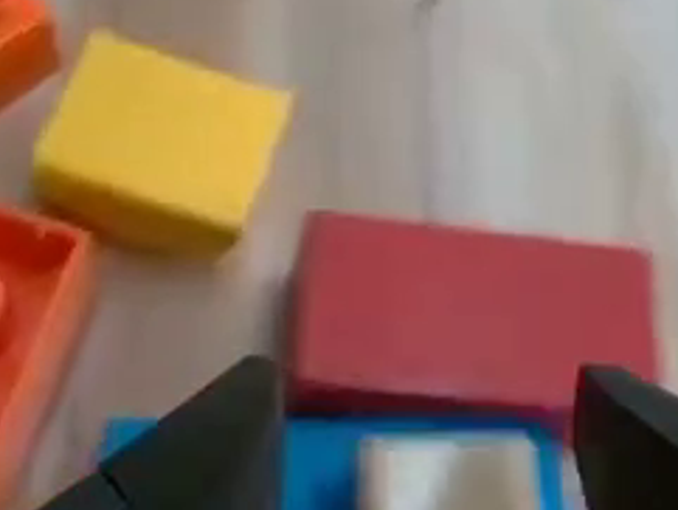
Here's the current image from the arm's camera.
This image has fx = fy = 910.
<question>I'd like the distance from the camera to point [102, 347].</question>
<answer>Point [102, 347] sits about 16.6 centimeters away.</answer>
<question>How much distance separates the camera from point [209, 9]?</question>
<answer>I'd estimate 19.7 centimeters.</answer>
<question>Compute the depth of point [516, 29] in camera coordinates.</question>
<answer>About 20.7 centimeters from the camera.</answer>
